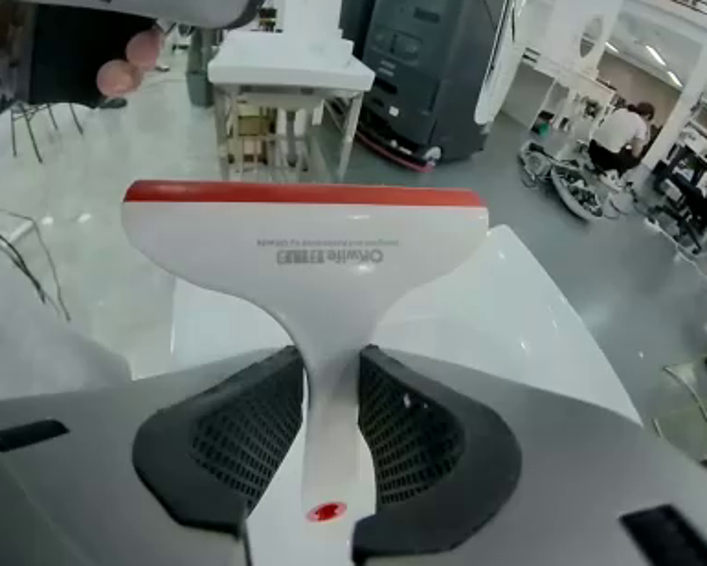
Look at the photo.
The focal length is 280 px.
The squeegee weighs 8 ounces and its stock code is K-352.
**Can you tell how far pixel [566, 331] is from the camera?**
The camera is 26.5 cm from pixel [566, 331].

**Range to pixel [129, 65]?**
6.4 cm, roughly.

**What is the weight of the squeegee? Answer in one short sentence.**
The squeegee weighs 8 ounces.

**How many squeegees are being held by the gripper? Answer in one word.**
One

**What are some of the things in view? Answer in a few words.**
Squeegee, gripper jaws, dark machine, white table, crouching person, cables

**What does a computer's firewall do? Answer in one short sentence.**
A firewall filters network traffic to block unwanted connections.

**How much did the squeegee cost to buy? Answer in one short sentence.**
I can't tell the squeegee's price from the photo.

